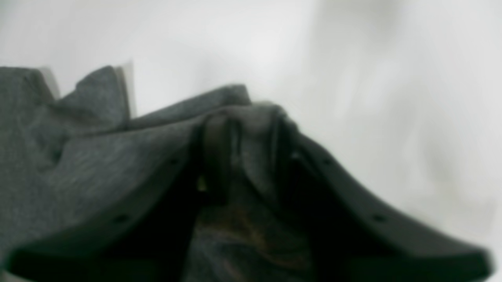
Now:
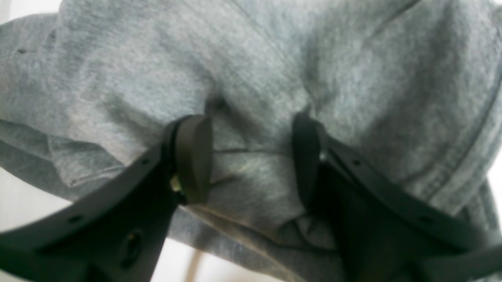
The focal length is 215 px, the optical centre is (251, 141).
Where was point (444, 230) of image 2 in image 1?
on the gripper
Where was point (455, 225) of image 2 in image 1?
on the gripper
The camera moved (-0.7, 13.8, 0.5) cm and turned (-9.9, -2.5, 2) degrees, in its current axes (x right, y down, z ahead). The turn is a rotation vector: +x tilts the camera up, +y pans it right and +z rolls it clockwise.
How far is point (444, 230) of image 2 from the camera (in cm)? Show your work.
In image 1: it moves with the camera, so can't triangulate
Estimated depth ≈ 4.9 cm
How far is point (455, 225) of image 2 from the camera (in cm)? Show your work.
In image 1: it moves with the camera, so can't triangulate
Estimated depth ≈ 5.0 cm
